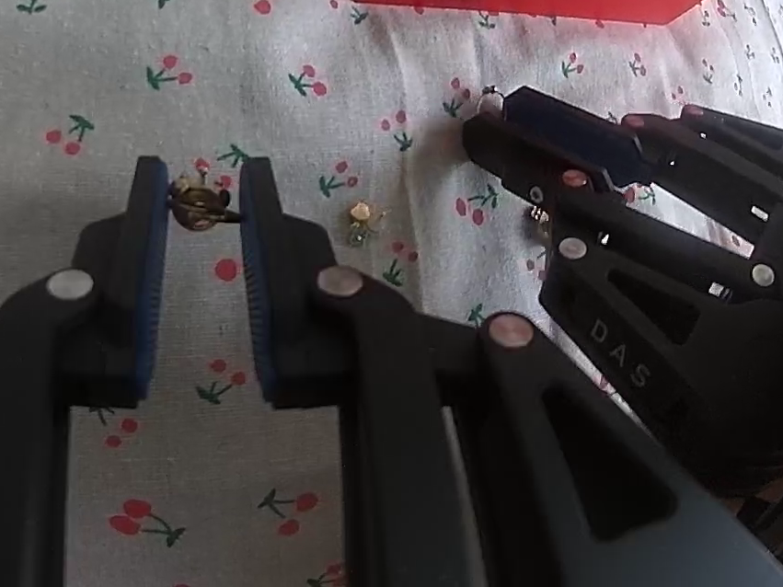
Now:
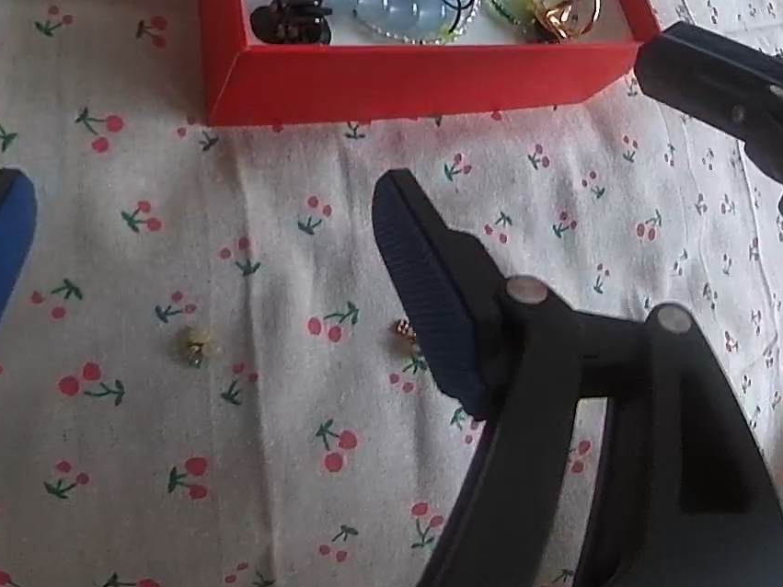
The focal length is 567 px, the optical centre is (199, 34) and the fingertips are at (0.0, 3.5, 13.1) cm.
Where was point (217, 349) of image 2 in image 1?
[378, 226]
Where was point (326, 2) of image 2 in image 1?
out of view
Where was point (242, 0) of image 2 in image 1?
out of view
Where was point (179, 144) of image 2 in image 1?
[334, 15]
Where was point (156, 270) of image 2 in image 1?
[325, 135]
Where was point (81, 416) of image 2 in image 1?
[239, 304]
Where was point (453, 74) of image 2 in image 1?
out of view
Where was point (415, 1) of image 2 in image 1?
out of view
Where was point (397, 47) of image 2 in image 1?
out of view
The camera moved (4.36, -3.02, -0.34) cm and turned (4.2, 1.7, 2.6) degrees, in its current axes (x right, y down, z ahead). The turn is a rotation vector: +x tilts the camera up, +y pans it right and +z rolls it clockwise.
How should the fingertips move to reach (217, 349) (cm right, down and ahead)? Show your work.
Same point in image 1: (378, 226)
Lens distortion: too large to triangulate
Estimated depth ~ 14.7 cm
Right of the camera ~ 0.5 cm
Down from the camera ~ 9.2 cm
From the fingertips = (right, down, depth) - fingertips = (0.5, 9.2, 14.7) - (0.0, 3.5, 13.1) = (0.5, 5.7, 1.6) cm
Is that point where the fingertips would close? no
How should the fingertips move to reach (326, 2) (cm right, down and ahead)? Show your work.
Same point in image 1: out of view, so can't triangulate
Estimated depth ~ 16.7 cm
Right of the camera = (x - centre x) * depth / focal length = (326 - 199) * 16.7 / 567 = 3.7 cm
Down from the camera = (y - centre y) * depth / focal length = (2 - 34) * 16.7 / 567 = -0.9 cm
From the fingertips = (right, down, depth) - fingertips = (3.7, -0.9, 16.7) - (0.0, 3.5, 13.1) = (3.7, -4.4, 3.6) cm
Is that point where the fingertips would close? no
